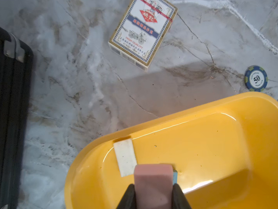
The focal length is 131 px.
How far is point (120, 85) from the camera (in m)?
0.18
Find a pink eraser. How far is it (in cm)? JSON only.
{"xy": [153, 177], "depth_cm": 7.7}
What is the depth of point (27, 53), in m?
0.16
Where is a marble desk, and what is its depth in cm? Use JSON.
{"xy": [192, 79], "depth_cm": 19.7}
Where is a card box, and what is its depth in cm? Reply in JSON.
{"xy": [142, 31], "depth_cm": 16.9}
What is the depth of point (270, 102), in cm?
14.0
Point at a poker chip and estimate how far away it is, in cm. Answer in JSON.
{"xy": [256, 78], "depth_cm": 20.7}
